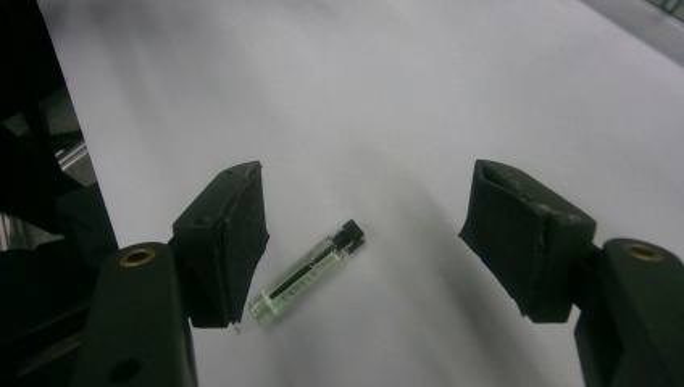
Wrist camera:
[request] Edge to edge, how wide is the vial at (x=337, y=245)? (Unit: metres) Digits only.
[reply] 0.010
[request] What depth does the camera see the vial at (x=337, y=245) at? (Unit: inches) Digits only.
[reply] 5.2
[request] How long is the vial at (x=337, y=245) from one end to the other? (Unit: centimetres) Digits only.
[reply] 5.3
